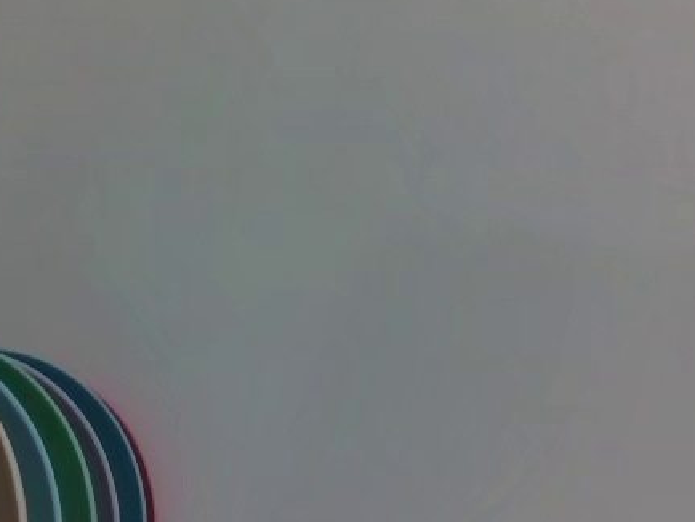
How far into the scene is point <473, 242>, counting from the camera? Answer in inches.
20.2 inches

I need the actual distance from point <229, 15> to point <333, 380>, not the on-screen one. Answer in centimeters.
22.9 centimeters

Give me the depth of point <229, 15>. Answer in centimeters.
57.6 centimeters

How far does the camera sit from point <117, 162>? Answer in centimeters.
56.8 centimeters

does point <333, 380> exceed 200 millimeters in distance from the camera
Yep

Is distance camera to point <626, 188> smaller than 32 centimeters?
Nope

